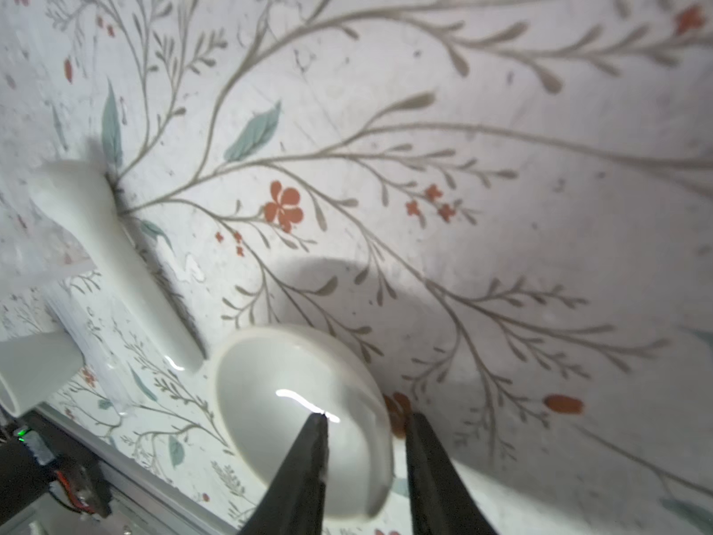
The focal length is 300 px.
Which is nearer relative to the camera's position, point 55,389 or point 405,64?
point 405,64

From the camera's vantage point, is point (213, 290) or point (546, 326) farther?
point (213, 290)

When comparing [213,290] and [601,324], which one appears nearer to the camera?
[601,324]

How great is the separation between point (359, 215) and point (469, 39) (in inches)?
1.76

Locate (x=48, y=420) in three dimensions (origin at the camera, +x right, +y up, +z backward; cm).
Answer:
(-30.8, -14.3, -31.5)

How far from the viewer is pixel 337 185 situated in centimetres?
8.4

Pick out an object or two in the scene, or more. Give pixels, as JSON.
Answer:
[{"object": "white bowl", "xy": [276, 393]}]

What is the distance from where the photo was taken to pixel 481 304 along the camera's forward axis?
7.5cm

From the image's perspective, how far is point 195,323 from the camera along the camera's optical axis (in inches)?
5.49

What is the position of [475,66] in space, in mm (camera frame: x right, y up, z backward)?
(25, 39, -60)

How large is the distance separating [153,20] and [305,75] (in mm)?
61

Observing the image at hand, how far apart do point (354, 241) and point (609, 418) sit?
7.5cm

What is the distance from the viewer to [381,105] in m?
0.072

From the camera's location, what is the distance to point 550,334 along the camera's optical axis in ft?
0.229

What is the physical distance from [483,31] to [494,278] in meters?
0.050

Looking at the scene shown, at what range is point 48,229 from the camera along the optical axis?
7.09 inches

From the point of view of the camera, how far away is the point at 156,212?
5.01 inches

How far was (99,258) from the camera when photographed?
129 mm
